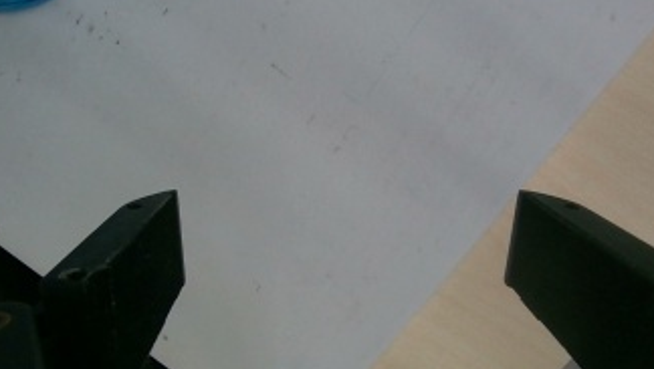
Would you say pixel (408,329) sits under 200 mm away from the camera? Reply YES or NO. NO
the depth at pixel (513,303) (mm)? Around 326 mm.
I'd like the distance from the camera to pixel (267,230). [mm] Its depth is about 316 mm.
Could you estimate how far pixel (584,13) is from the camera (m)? Approximately 0.286 m.
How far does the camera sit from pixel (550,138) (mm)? That's 297 mm.
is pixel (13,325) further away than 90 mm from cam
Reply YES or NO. NO
